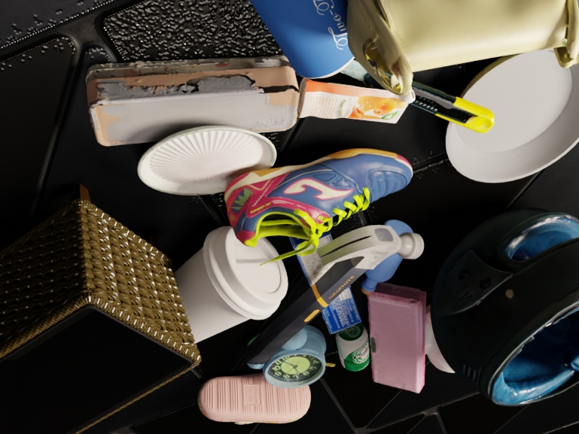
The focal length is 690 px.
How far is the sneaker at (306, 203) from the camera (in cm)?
84.8
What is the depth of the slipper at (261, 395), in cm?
119.9
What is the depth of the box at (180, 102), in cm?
72.7
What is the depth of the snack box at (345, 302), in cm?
99.5
